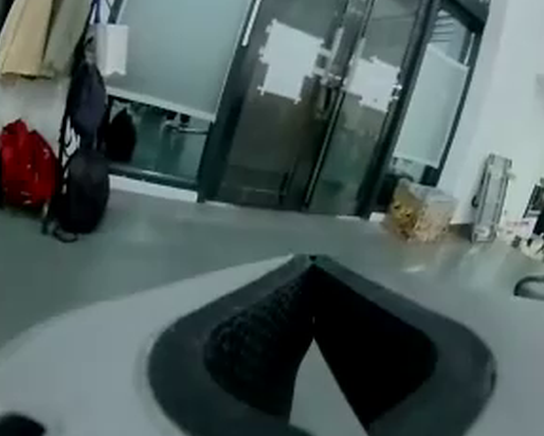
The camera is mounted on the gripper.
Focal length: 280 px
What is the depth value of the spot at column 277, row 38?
1945 millimetres, roughly.
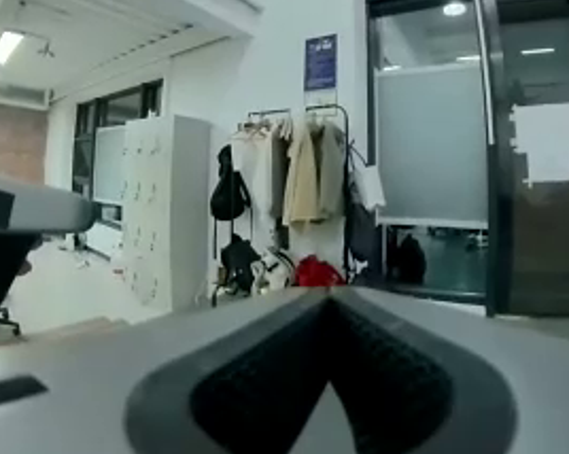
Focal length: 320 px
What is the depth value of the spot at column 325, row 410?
1497 millimetres, roughly.
